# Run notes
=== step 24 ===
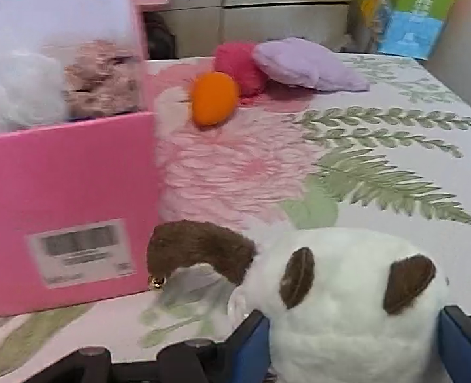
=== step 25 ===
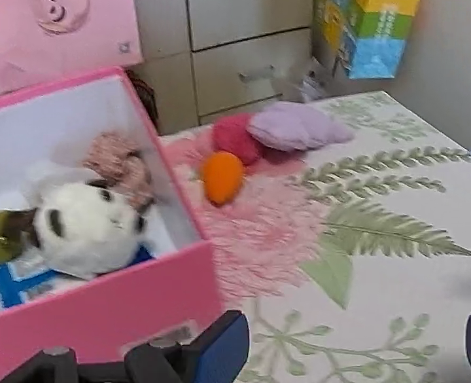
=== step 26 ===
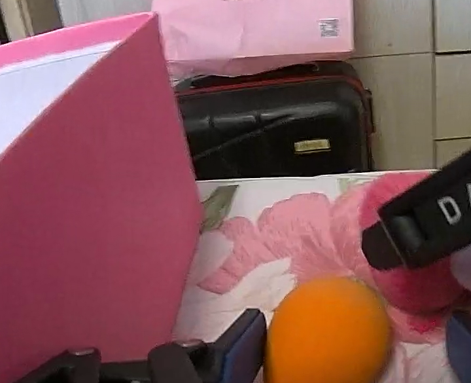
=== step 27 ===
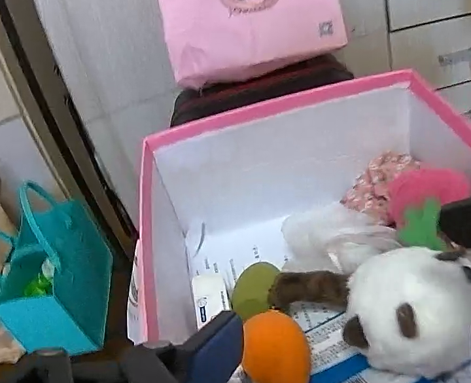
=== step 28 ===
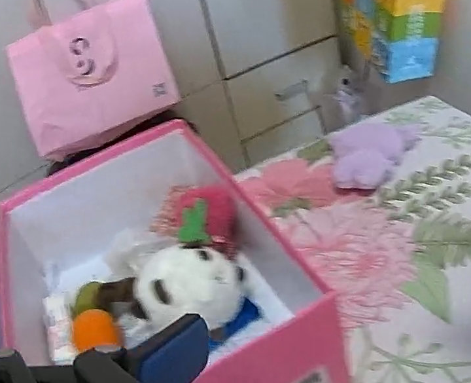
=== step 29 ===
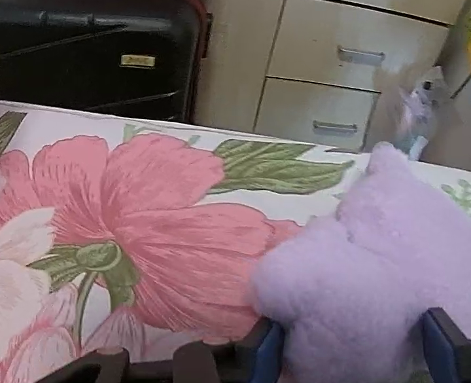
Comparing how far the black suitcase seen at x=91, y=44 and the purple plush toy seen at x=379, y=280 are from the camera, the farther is the black suitcase.
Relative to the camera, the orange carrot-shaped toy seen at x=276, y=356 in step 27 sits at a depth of 0.246m.
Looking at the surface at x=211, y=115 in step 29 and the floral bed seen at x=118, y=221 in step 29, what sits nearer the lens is the floral bed seen at x=118, y=221 in step 29.
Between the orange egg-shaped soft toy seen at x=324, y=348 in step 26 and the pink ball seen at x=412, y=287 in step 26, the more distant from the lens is the pink ball.
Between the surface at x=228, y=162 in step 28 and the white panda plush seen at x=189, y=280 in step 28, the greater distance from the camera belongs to the surface at x=228, y=162 in step 28.
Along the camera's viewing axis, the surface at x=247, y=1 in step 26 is 0.705m out.
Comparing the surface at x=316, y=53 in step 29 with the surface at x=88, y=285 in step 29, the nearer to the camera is the surface at x=88, y=285 in step 29.
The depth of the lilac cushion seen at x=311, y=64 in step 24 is 0.428m.
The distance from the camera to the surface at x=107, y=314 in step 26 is 0.147m.
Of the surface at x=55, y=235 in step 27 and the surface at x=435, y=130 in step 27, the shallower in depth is the surface at x=435, y=130 in step 27.
